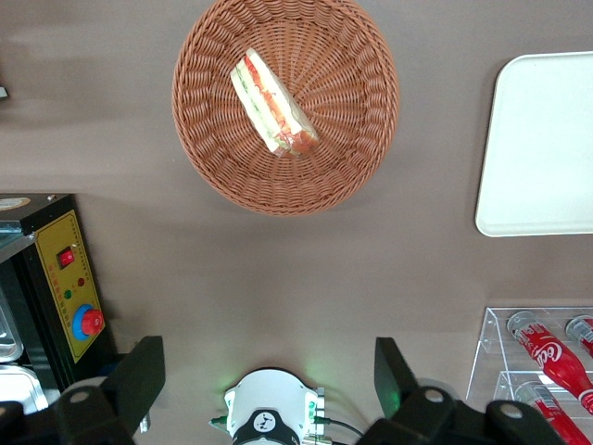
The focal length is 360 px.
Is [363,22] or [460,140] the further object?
[460,140]

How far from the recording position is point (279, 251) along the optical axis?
0.608 meters

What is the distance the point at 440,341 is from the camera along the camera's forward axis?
673mm

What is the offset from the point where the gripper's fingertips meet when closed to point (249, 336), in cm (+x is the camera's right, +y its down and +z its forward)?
(-8.1, 15.3, 51.6)

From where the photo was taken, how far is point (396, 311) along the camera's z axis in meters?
0.649

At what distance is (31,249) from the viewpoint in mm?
485

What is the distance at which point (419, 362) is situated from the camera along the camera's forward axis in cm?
69.4

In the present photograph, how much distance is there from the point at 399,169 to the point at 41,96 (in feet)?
1.766

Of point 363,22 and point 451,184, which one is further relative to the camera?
point 451,184

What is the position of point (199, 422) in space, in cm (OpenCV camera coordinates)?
(-21.5, 42.2, 77.5)

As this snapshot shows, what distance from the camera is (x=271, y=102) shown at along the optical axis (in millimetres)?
420

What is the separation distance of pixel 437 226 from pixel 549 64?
0.874 feet

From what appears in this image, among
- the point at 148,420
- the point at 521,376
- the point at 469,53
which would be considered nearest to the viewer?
the point at 469,53

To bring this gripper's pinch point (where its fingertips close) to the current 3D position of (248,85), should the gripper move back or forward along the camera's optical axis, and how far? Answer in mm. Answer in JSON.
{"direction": "forward", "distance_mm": 281}

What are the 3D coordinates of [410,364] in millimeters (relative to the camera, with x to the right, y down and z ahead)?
(216, 267, 697)

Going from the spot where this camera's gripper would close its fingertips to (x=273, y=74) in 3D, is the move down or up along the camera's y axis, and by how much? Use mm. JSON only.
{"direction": "up", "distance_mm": 238}

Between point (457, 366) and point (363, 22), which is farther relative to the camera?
point (457, 366)

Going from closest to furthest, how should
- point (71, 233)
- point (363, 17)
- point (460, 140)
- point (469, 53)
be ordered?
point (363, 17)
point (469, 53)
point (460, 140)
point (71, 233)

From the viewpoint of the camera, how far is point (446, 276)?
61.9cm

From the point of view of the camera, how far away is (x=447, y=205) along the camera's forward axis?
1.863 feet

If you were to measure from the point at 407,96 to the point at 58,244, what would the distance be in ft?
1.825

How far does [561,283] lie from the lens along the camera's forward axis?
618 mm

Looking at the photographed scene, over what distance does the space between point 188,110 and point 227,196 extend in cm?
12.5

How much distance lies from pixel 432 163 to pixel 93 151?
20.39 inches

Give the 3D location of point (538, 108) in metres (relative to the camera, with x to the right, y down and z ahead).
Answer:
(0.340, -0.168, 0.506)

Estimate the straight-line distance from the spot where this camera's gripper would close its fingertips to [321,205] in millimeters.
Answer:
363

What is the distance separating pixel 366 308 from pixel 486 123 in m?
0.357
